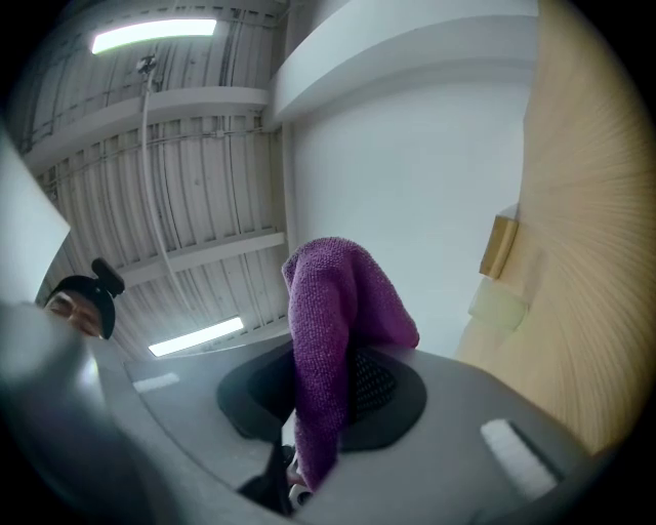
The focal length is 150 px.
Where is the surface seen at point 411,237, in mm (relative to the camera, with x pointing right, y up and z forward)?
(466, 106, 781)

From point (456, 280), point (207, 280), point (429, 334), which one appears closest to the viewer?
point (456, 280)

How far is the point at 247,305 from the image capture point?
6.666 feet

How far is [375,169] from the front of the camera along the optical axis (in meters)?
0.789

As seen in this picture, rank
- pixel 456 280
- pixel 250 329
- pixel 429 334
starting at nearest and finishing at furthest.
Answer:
pixel 456 280
pixel 429 334
pixel 250 329

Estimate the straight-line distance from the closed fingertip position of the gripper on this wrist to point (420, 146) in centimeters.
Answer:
84.8

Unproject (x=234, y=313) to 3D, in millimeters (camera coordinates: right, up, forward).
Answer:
(-1289, -794, 1933)

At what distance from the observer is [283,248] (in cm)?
196.1

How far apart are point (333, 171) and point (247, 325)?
2348 mm

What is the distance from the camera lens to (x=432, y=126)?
0.479 m

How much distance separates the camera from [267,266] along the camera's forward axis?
6.757ft

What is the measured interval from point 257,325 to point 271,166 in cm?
225.7

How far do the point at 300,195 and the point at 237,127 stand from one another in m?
1.089

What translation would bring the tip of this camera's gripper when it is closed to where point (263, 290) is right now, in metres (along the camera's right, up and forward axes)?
(-0.891, -0.437, 2.031)

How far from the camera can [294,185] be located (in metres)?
1.474

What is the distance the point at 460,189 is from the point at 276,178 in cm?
158.8

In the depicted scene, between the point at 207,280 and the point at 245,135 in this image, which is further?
the point at 207,280

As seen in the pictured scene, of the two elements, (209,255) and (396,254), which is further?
(209,255)

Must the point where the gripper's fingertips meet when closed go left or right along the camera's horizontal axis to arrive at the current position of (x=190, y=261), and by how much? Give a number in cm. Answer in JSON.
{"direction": "left", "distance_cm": 131.5}

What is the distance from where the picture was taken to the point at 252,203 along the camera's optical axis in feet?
5.523

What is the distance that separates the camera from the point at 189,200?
124.3 centimetres

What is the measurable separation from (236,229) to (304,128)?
1290 millimetres

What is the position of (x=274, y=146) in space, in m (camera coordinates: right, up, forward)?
(-0.504, 1.079, 1.287)

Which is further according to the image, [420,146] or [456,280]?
[456,280]

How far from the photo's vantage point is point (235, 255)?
1.577 meters

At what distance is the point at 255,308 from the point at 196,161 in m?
2.005

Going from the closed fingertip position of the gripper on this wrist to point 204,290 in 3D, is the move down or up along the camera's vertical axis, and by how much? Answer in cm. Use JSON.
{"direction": "down", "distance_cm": 36.2}
